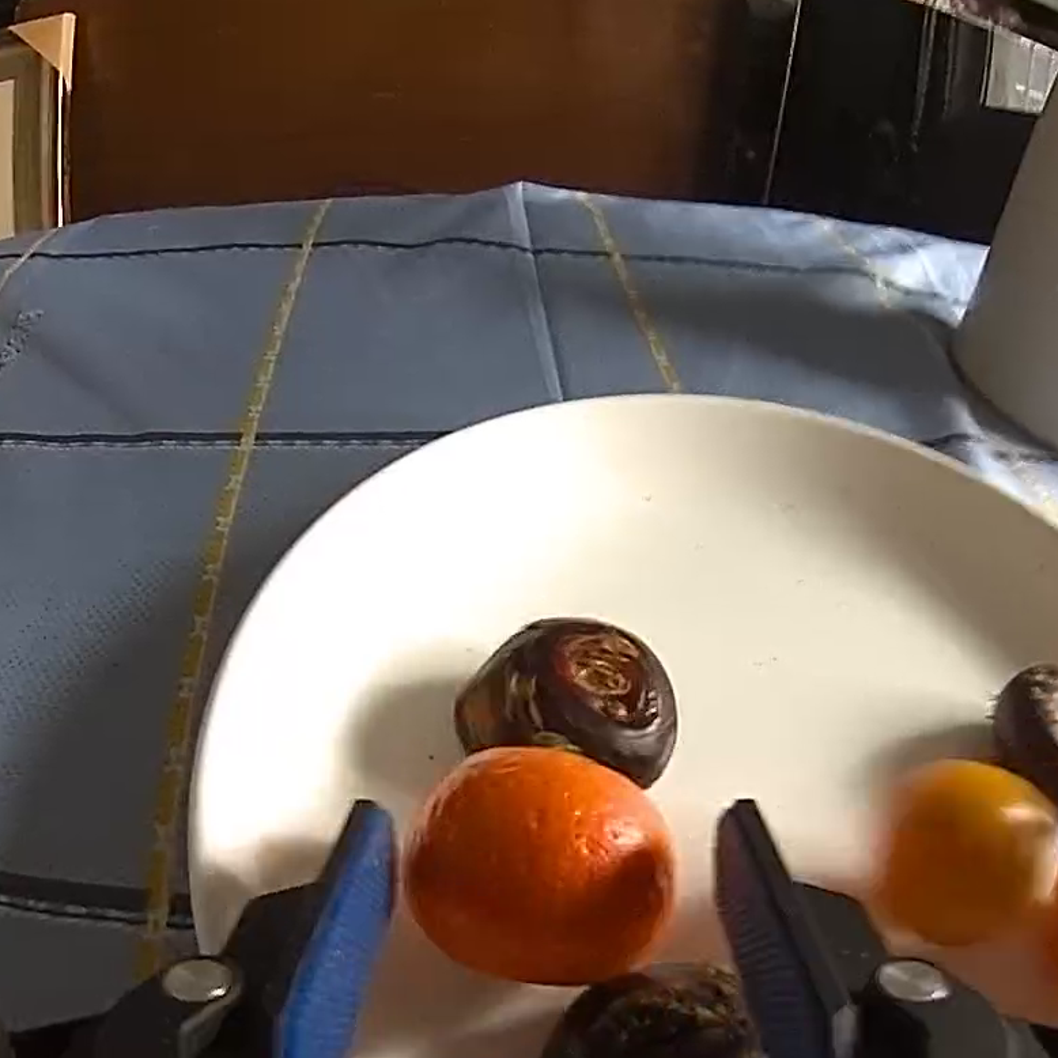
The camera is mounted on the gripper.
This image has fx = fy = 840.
To bring the big orange seen at 537,860 to the white plate seen at 839,596, should the robot move it toward the left or the right side of the image?
A. right B. left
Answer: A.
Look at the big orange seen at 537,860. Is the white plate seen at 839,596 closer to the camera than that, or farther?
A. closer B. farther
Answer: B.
Hey, can you tell me if the big orange seen at 537,860 is wider than 6.3 centimetres?
A. Yes B. No
Answer: B.
